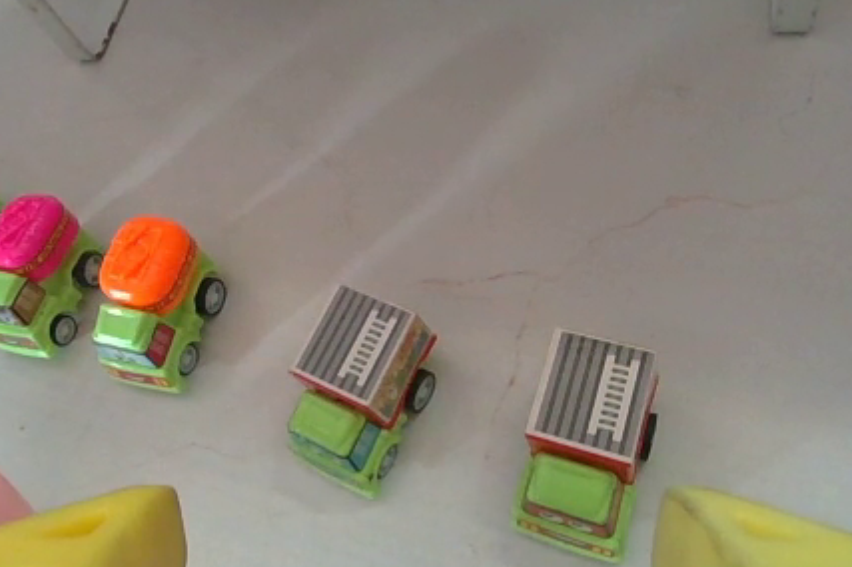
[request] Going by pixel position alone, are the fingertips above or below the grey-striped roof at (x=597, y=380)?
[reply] In the picture, the fingertips are below the grey-striped roof at (x=597, y=380).
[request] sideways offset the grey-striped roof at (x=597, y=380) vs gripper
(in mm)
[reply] Should be 43 mm to the right.
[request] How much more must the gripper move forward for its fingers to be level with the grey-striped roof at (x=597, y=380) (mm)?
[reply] I'd say 86 mm.
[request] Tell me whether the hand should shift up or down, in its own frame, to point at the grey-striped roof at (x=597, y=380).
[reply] Go down.
